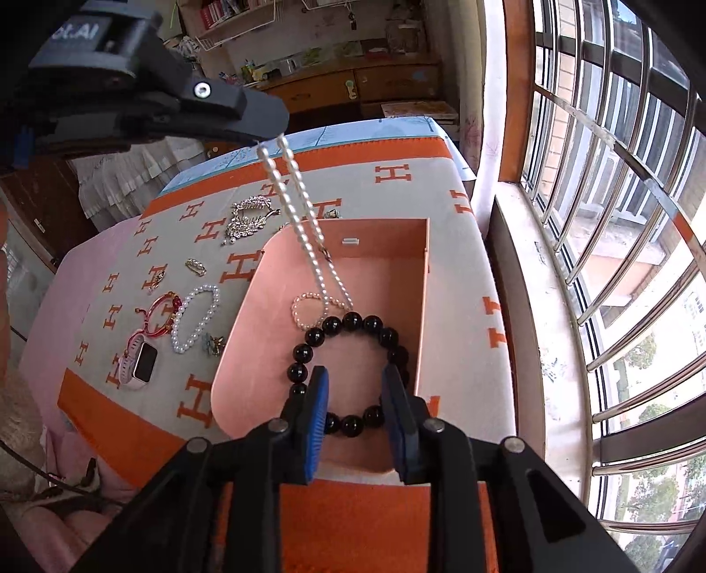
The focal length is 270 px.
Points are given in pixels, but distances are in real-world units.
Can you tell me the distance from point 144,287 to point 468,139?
0.810 m

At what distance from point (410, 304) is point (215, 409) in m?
0.160

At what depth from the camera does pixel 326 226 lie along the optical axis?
21.9 cm

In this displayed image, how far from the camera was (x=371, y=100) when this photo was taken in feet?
2.872

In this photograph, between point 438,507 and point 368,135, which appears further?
point 368,135

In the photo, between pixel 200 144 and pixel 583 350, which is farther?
pixel 200 144

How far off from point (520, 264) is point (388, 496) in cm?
68.6

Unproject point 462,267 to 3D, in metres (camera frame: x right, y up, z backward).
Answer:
(0.095, 0.032, -0.222)

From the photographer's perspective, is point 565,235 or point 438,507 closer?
point 438,507

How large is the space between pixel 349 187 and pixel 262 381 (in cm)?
25.2

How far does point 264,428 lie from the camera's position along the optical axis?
0.074 m

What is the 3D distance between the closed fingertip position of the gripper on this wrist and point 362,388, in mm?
57

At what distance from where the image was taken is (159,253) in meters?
0.351

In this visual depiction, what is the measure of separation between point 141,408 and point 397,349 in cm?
27.0

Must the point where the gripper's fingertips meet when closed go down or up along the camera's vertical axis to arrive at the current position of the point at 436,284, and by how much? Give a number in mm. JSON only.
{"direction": "up", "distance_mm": 52}

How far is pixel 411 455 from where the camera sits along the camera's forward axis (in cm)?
6.9

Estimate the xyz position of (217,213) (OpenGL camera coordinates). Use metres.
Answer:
(-0.212, 0.141, -0.364)

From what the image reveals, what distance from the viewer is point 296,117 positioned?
3.374 ft

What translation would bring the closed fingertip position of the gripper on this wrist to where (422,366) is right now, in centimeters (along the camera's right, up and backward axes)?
(4.7, -0.8, -5.4)

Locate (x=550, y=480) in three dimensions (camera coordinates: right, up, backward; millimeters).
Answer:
(53, -48, -46)

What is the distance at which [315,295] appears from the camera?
9.04 inches

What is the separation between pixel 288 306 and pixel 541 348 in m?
0.554

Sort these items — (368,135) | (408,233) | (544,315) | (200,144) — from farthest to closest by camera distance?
1. (200,144)
2. (544,315)
3. (368,135)
4. (408,233)

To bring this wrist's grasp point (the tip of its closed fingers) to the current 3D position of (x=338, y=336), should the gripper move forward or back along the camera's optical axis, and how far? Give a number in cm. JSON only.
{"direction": "forward", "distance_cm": 7.7}

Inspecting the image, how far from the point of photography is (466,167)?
530 mm

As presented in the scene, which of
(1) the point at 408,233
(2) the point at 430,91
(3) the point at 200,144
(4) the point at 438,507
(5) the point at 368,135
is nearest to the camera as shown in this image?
(4) the point at 438,507

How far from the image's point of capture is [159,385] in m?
0.217
